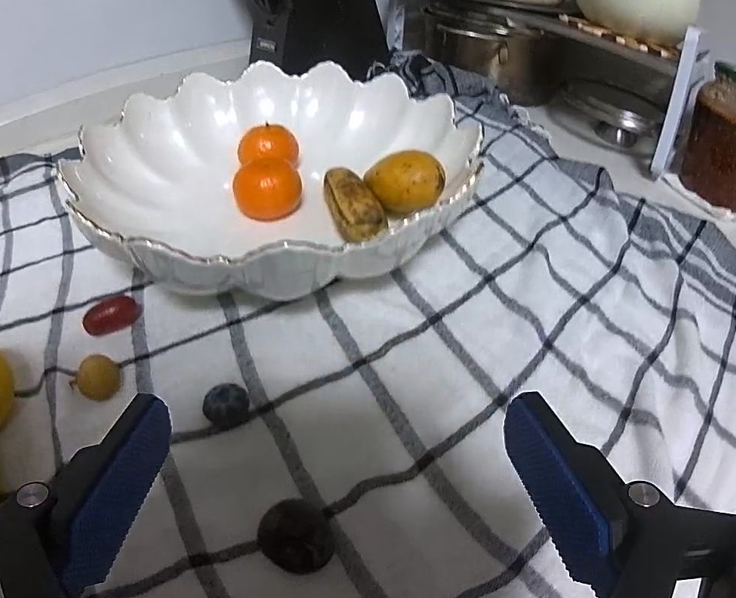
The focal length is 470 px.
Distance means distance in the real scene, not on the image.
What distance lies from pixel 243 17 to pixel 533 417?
1.921 ft

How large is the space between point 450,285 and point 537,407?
18.6cm

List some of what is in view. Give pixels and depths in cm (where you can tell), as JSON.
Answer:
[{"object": "jar", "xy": [731, 141]}, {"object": "blue berry", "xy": [225, 402], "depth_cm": 19.8}, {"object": "dark round fruit", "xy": [294, 535], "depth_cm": 15.0}, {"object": "yellow-brown pear", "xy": [404, 180], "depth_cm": 27.6}, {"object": "white scalloped bowl", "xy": [149, 111], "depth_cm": 33.8}, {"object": "spotted banana", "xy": [355, 205], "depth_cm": 28.1}]

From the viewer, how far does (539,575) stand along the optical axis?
0.513ft

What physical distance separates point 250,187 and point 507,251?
180mm

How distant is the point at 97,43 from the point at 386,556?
1.843 feet

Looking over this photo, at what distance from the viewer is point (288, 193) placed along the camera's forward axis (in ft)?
0.973

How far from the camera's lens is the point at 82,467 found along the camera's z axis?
0.240 feet

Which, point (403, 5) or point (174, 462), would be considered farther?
point (403, 5)

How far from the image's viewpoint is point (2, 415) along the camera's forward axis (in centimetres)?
17.1

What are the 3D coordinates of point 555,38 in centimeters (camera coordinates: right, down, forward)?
(24.3, -32.1, 48.7)

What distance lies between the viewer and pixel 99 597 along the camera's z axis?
0.134 metres

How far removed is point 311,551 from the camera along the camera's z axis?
0.148 meters

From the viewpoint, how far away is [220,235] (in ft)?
0.974

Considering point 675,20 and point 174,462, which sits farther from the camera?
point 675,20

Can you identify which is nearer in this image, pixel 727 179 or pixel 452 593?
pixel 452 593

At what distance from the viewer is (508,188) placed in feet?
1.223

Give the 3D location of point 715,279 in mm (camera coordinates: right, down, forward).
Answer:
(280, -10, 299)
